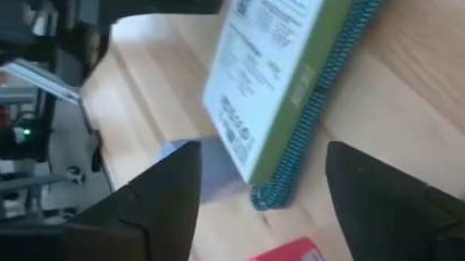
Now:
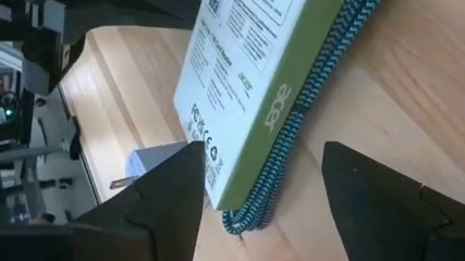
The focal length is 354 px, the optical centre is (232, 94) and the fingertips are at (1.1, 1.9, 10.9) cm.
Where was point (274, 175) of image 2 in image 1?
[298, 152]
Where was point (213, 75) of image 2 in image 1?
[243, 67]
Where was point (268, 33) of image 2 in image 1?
[293, 23]
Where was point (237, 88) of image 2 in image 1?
[266, 73]
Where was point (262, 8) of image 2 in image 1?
[288, 4]
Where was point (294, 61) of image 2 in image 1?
[316, 45]
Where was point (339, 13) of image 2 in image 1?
[352, 5]
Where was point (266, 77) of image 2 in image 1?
[292, 60]
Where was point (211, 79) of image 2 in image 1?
[241, 71]
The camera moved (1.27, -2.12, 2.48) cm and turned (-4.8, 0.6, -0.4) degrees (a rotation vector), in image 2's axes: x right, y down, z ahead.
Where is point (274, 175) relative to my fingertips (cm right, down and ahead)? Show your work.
Same point in image 1: (298, 152)
Lens distortion: small
With the camera's turn undone = (298, 152) rotated by (4.8, -0.6, 0.4) degrees = (293, 122)
Disparity in y = 122 − 175 = -53 px
Pixels from centre = 122 − 94 = 28 px
Depth = (focal length × move down − pixels from centre × move ahead) / disparity = (354 × (-2.12) − 28 × 2.48) / (-53) = (-750.48 − 69.44) / (-53) = -819.92 / (-53) = 15.5 cm
Right of the camera = (x − centre x) × depth / focal length = (274 − 232) × 15.5 / 354 = 1.8 cm
Down from the camera = (y − centre y) × depth / focal length = (175 − 94) × 15.5 / 354 = 3.5 cm
From the fingertips = (right, down, depth) − fingertips = (1.8, 3.5, 15.5) − (1.1, 1.9, 10.9) = (0.7, 1.6, 4.6) cm
Between the fingers? no
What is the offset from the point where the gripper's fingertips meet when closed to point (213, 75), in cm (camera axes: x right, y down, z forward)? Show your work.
Same point in image 1: (243, 67)
Lens distortion: small
With the camera's turn undone = (243, 67) rotated by (4.8, -0.6, 0.4) degrees = (240, 37)
Disparity in y = 37 − 75 = -38 px
Pixels from centre = 37 − 94 = -57 px
Depth = (focal length × move down − pixels from centre × move ahead) / disparity = (354 × (-2.12) − (-57) × 2.48) / (-38) = (-750.48 − (-141.36)) / (-38) = -609.12 / (-38) = 16.0 cm
Right of the camera = (x − centre x) × depth / focal length = (213 − 232) × 16.0 / 354 = -0.9 cm
Down from the camera = (y − centre y) × depth / focal length = (75 − 94) × 16.0 / 354 = -0.9 cm
From the fingertips = (right, down, depth) − fingertips = (-0.9, -0.9, 16.0) − (1.1, 1.9, 10.9) = (-2.0, -2.8, 5.1) cm
Between the fingers? no
